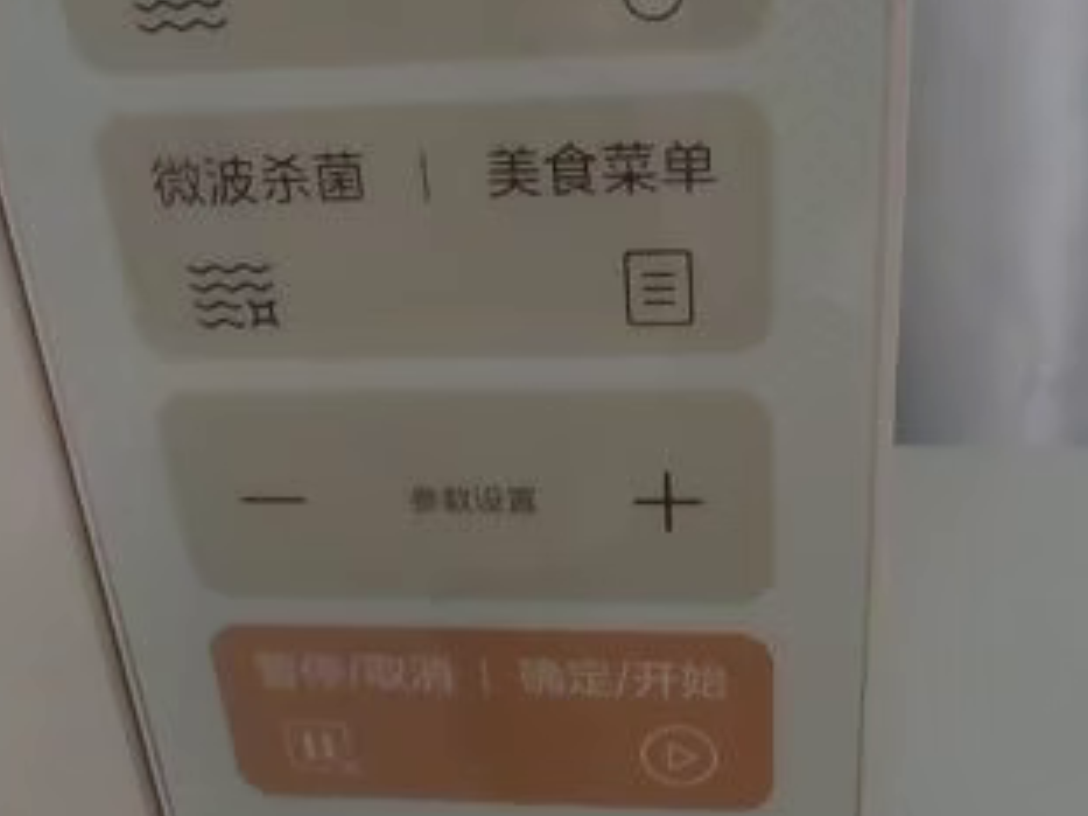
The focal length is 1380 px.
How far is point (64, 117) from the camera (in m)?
0.120
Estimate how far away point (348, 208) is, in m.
0.120
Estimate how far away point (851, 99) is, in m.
0.110
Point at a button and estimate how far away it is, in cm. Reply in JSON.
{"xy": [316, 495], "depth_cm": 13.5}
